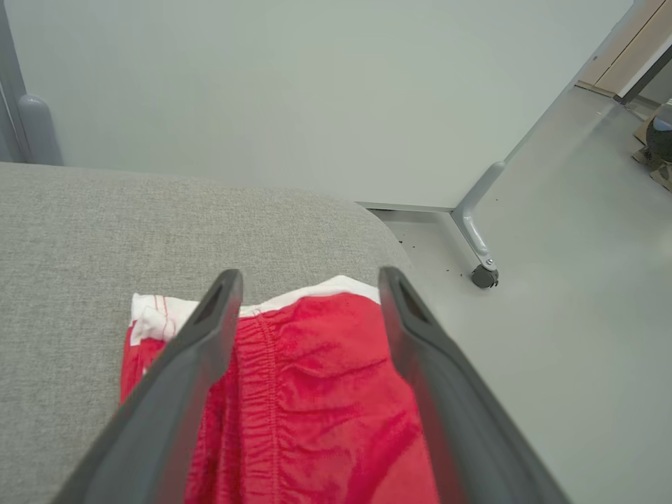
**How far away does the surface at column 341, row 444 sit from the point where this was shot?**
Approximately 150 millimetres.

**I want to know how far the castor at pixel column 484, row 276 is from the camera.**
Approximately 879 millimetres.

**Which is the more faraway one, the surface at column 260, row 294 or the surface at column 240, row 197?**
The surface at column 240, row 197.

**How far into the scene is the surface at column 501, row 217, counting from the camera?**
Approximately 1122 millimetres.

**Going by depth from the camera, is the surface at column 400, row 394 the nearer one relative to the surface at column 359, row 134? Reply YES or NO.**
YES.

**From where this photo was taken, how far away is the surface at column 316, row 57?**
Approximately 502 millimetres.

